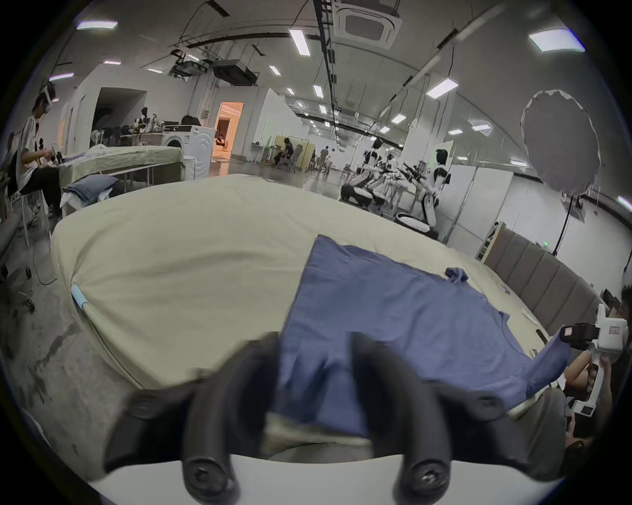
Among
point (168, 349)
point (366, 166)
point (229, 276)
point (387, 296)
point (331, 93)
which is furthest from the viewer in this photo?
point (331, 93)

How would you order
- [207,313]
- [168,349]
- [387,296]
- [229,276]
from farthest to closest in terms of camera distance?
[387,296] → [229,276] → [207,313] → [168,349]

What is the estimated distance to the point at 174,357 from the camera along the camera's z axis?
13.2 cm

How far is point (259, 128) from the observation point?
5900 mm

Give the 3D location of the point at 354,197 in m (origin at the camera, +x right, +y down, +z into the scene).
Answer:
(0.811, -1.201, 3.824)

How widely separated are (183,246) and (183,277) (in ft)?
0.31

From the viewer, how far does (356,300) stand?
0.30 meters

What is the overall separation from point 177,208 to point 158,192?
0.21 metres

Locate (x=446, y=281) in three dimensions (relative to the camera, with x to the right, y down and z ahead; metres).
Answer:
(0.419, 0.089, 0.503)

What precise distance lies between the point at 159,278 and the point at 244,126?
7786mm

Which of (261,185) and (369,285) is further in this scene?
(261,185)

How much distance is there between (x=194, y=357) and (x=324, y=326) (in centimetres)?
16.2

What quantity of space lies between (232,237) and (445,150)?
3.09 meters

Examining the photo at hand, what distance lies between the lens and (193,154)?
1.88m

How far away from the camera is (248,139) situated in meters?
5.95

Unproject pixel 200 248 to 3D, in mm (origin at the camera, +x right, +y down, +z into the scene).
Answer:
(-212, -10, 302)

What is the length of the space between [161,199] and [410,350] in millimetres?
735

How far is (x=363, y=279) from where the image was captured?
1.204ft

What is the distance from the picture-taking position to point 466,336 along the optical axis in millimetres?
285

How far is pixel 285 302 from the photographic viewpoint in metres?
0.26

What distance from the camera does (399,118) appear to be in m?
5.59

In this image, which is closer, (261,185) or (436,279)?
(436,279)

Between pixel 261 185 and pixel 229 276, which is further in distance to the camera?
pixel 261 185
